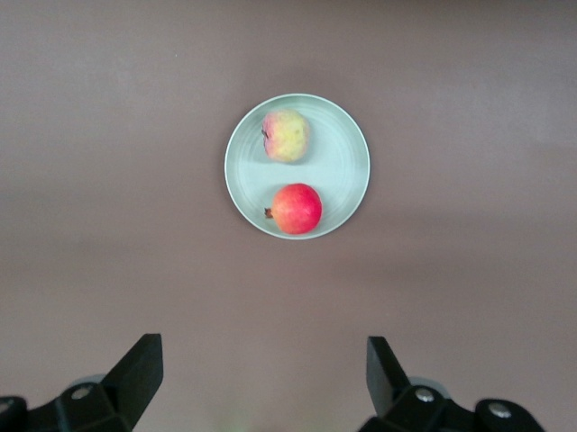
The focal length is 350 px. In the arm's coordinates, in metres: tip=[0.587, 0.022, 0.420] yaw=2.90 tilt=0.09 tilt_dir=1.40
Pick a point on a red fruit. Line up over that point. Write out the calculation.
Red fruit: at (295, 211)
Spot straight below the gripper: (279, 205)
Offset right in the image: about 0.023 m
Offset up in the image: about -0.007 m
Image right, in the arm's axes = (cos(yaw), sin(yaw)) = (cos(2.90), sin(2.90)) = (-0.971, 0.239)
Image up, in the arm's axes = (-sin(yaw), cos(yaw)) = (-0.239, -0.971)
Move = offset right * image right + offset up * image up = 0.023 * (-0.971, 0.239) + (-0.007) * (-0.239, -0.971) = (-0.021, 0.012) m
New position = tip + move = (0.587, 0.022) + (-0.021, 0.012) = (0.566, 0.034) m
Distance to move = sqrt((-0.021)^2 + 0.012^2) = 0.024 m
Lined up already (within 0.02 m)? 0.024 >= 0.02, so no
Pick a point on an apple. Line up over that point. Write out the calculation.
Apple: at (285, 126)
Spot straight below the gripper: (279, 205)
Offset right in the image: about 0.011 m
Offset up in the image: about 0.115 m
Image right, in the arm's axes = (cos(yaw), sin(yaw)) = (cos(2.90), sin(2.90)) = (-0.971, 0.239)
Image up, in the arm's axes = (-sin(yaw), cos(yaw)) = (-0.239, -0.971)
Move = offset right * image right + offset up * image up = 0.011 * (-0.971, 0.239) + 0.115 * (-0.239, -0.971) = (-0.038, -0.109) m
New position = tip + move = (0.587, 0.022) + (-0.038, -0.109) = (0.549, -0.087) m
Distance to move = sqrt((-0.038)^2 + (-0.109)^2) = 0.115 m
Lined up already (within 0.02 m)? 0.115 >= 0.02, so no
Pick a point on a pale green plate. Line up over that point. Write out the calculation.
Pale green plate: at (335, 166)
Spot straight below the gripper: (279, 205)
Offset right in the image: about 0.092 m
Offset up in the image: about 0.055 m
Image right, in the arm's axes = (cos(yaw), sin(yaw)) = (cos(2.90), sin(2.90)) = (-0.971, 0.239)
Image up, in the arm's axes = (-sin(yaw), cos(yaw)) = (-0.239, -0.971)
Move = offset right * image right + offset up * image up = 0.092 * (-0.971, 0.239) + 0.055 * (-0.239, -0.971) = (-0.102, -0.031) m
New position = tip + move = (0.587, 0.022) + (-0.102, -0.031) = (0.485, -0.009) m
Distance to move = sqrt((-0.102)^2 + (-0.031)^2) = 0.107 m
Lined up already (within 0.02 m)? 0.107 >= 0.02, so no
